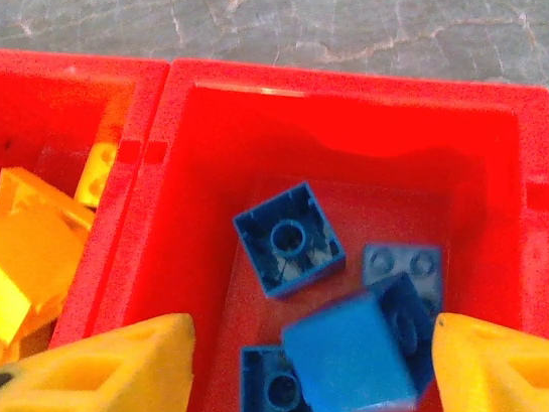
> Is it a move to the right to line the TCP up with the blurred blue brick at (350, 355)?
Yes
> Looking at this wrist-camera photo, should the end effector go up or down to be pointed right at the blurred blue brick at (350, 355)?
down
> Suppose you drive the end effector forward by 4 centimetres. Would you still come up short of the blurred blue brick at (350, 355)?
No
